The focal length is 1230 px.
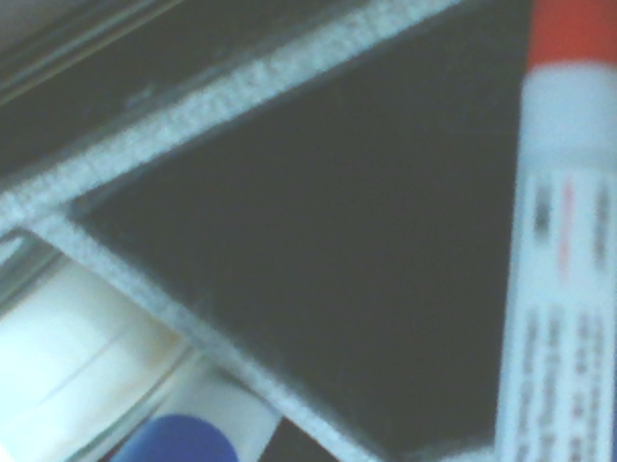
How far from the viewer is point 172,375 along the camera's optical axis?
0.162 meters

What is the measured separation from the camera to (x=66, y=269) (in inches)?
6.10

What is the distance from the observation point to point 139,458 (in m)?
0.139

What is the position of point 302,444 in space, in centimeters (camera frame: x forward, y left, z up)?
(19.7, 0.1, -3.4)

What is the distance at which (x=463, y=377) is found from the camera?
19.0 cm

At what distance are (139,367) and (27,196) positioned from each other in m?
0.029

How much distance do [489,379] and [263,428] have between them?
0.130 feet

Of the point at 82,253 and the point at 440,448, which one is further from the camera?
the point at 440,448

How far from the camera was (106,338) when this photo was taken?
15.6 cm

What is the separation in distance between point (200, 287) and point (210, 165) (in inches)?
0.90

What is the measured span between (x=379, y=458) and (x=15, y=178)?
2.68 inches

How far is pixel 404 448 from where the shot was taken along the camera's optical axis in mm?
182

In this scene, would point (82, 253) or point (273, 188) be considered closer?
point (82, 253)

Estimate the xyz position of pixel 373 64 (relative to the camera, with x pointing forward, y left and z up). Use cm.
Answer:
(21.8, -1.2, 3.0)

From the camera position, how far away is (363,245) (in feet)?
0.675

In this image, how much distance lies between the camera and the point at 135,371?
158 mm

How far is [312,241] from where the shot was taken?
0.189 meters

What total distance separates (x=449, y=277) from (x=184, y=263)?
0.241 feet

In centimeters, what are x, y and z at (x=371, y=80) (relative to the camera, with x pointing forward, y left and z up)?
(22.0, -1.1, 2.7)

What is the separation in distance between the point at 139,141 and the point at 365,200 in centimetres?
8.2
